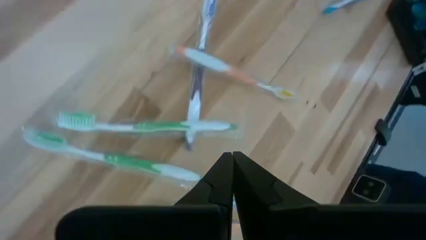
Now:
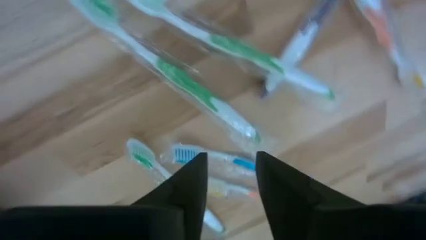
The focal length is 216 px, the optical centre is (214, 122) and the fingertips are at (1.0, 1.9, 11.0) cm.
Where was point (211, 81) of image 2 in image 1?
[149, 153]
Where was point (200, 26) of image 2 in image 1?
[124, 123]
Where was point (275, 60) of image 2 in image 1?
[182, 122]
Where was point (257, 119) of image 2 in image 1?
[194, 164]
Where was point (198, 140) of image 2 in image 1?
[162, 199]
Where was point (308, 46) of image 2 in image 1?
[200, 105]
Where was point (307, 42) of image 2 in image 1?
[199, 103]
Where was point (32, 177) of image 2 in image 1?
out of view
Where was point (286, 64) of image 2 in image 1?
[192, 121]
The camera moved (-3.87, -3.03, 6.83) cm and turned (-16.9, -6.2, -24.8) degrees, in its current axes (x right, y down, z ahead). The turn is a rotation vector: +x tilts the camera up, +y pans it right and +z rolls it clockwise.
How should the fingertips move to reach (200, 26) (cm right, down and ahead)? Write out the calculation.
Same point in image 1: (124, 123)
Lens distortion: small
Without the rotation = (124, 123) rotated by (16.9, 6.2, 24.8) degrees = (167, 26)
Shift in x = 167 - 200 = -33 px
Pixels from centre = 167 - 214 = -47 px
Depth = (focal length * move right - pixels from centre * move ahead) / shift = (216 * (-3.87) - (-47) * 6.83) / (-33) = (-835.92 - (-321.01)) / (-33) = -514.91 / (-33) = 15.6 cm
Right of the camera = (x - centre x) * depth / focal length = (200 - 214) * 15.6 / 216 = -1.0 cm
Down from the camera = (y - centre y) * depth / focal length = (26 - 122) * 15.6 / 216 = -6.9 cm
From the fingertips = (right, down, depth) - fingertips = (-1.0, -6.9, 15.6) - (1.0, 1.9, 11.0) = (-2.0, -8.8, 4.6) cm
Between the fingers? no
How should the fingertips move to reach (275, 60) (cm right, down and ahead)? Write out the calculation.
Same point in image 1: (182, 122)
Lens distortion: small
Without the rotation = (182, 122) rotated by (16.9, 6.2, 24.8) degrees = (221, 49)
Shift in x = 221 - 275 = -54 px
Pixels from centre = 221 - 214 = 7 px
Depth = (focal length * move right - pixels from centre * move ahead) / shift = (216 * (-3.87) - 7 * 6.83) / (-54) = (-835.92 - 47.81) / (-54) = -883.73 / (-54) = 16.4 cm
Right of the camera = (x - centre x) * depth / focal length = (275 - 214) * 16.4 / 216 = 4.6 cm
Down from the camera = (y - centre y) * depth / focal length = (60 - 122) * 16.4 / 216 = -4.7 cm
From the fingertips = (right, down, depth) - fingertips = (4.6, -4.7, 16.4) - (1.0, 1.9, 11.0) = (3.6, -6.6, 5.4) cm
Between the fingers? no
